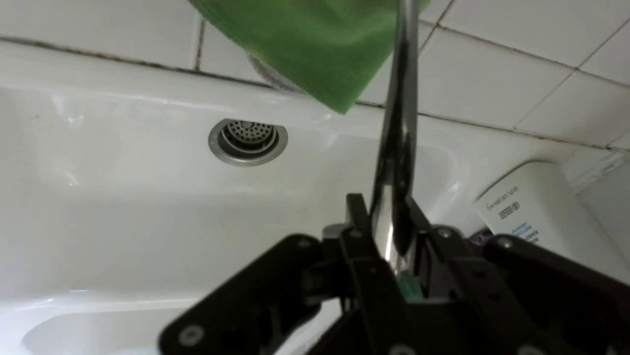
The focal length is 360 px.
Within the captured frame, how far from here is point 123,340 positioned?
0.652m

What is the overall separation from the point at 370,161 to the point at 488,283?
37.2 cm

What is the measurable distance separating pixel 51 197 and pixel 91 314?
17.9 cm

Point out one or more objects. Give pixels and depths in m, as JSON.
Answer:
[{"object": "green cloth", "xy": [315, 49], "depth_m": 0.174}, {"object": "white sink", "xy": [123, 148], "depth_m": 0.475}]

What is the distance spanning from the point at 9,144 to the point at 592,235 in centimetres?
58.4

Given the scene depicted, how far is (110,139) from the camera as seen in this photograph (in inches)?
18.03

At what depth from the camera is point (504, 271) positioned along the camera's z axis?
11.4 cm

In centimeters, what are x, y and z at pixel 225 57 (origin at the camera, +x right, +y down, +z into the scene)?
(-4.5, -6.0, 18.1)

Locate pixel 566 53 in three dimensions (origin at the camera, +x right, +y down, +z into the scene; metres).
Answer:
(0.152, -0.076, 0.219)

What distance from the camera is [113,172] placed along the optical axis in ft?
1.638

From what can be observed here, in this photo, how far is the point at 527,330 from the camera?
7.5 centimetres

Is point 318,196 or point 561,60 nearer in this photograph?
point 561,60

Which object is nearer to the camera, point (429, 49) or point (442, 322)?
point (442, 322)

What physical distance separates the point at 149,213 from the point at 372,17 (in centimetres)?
48.3

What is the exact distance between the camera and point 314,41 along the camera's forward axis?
0.171 metres

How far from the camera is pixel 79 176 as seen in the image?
486 mm

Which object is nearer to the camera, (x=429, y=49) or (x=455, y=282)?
(x=455, y=282)

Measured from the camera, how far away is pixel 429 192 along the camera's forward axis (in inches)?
14.07
